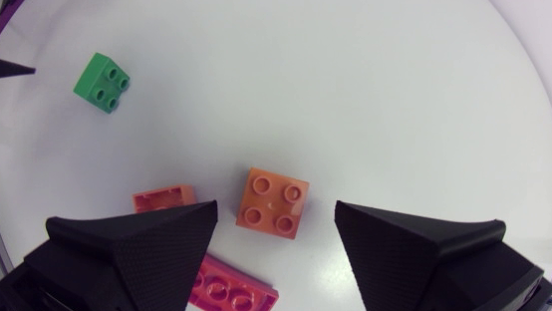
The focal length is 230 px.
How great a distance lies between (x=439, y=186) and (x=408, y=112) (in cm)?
6.3

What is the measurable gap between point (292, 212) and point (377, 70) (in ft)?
0.40

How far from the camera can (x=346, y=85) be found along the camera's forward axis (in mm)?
146

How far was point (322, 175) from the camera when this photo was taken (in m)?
0.14

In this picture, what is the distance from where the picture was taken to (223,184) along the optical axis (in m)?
0.13

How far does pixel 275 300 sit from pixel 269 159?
83mm

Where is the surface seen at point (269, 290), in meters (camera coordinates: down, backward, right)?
(0.078, -0.115, -0.004)

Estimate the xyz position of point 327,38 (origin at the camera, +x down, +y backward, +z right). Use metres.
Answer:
(-0.088, -0.151, 0.038)

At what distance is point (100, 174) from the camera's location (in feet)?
0.41

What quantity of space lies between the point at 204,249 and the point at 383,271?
3.22 inches

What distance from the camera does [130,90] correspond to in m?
0.13

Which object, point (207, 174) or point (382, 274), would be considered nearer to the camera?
point (382, 274)

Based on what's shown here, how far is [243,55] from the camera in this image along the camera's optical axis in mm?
144

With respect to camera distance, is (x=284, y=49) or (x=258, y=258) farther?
(x=284, y=49)

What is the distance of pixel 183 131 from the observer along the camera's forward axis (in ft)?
0.44

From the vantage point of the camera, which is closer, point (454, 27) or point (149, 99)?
point (149, 99)

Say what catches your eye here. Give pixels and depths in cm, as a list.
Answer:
- small orange brick (164,196): 10.9 cm
- green brick (103,82): 11.0 cm
- red brick (230,291): 11.4 cm

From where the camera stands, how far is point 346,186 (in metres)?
0.14
